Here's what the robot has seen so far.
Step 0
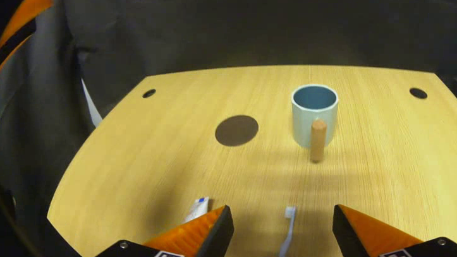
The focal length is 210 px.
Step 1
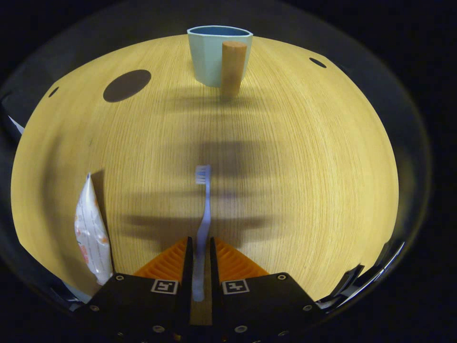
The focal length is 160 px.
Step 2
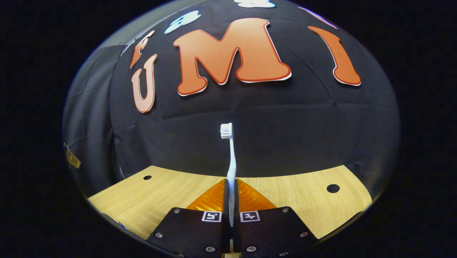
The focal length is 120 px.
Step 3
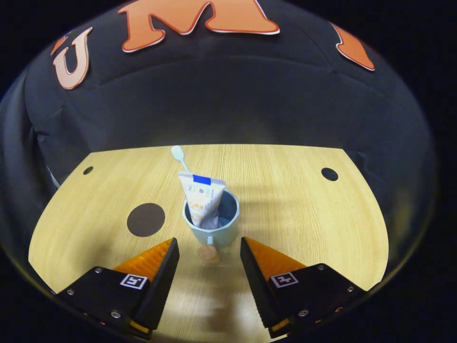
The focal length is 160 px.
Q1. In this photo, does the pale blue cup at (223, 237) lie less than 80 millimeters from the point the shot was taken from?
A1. No

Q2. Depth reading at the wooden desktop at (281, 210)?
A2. The wooden desktop at (281, 210) sits about 303 millimeters away.

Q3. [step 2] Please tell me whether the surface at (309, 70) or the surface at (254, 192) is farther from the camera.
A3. It's the surface at (309, 70).

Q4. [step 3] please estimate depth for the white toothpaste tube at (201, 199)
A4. 161 millimeters.

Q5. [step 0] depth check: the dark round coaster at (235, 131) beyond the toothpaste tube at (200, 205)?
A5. Yes

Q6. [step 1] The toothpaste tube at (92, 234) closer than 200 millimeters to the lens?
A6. Yes

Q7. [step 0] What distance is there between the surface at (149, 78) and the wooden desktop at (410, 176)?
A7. 928 millimeters

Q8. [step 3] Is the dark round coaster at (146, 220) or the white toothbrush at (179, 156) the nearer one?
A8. The white toothbrush, it seems.

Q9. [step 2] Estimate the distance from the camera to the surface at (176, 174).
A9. Depth: 518 millimeters.

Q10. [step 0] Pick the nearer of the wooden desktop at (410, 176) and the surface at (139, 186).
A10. The wooden desktop at (410, 176), it seems.

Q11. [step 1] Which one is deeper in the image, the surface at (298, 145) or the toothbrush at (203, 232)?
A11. The surface at (298, 145) is further away.

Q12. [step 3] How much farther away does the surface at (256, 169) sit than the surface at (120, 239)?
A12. 164 millimeters behind.

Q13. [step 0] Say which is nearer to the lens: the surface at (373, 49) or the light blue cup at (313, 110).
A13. The light blue cup at (313, 110) is closer.

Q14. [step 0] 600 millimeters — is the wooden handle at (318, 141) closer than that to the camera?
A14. Yes

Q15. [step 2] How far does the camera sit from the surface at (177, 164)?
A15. Roughly 524 millimeters.

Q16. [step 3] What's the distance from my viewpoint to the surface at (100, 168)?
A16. 438 millimeters from the camera.

